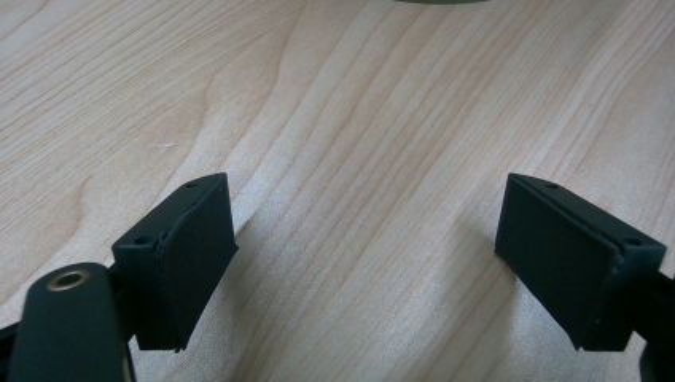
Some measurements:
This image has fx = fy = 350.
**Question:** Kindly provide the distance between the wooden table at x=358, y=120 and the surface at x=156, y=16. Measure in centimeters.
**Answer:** roughly 10.0 centimetres

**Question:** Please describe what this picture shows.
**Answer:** The picture shows two dark gripper fingers held open above a light wood-grain surface, with the edge of a dark object partly visible at the top.

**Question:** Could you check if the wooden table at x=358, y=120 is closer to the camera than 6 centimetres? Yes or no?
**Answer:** no

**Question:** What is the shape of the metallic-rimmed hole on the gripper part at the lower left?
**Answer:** Round

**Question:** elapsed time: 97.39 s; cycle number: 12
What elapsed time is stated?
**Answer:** 97.39 s

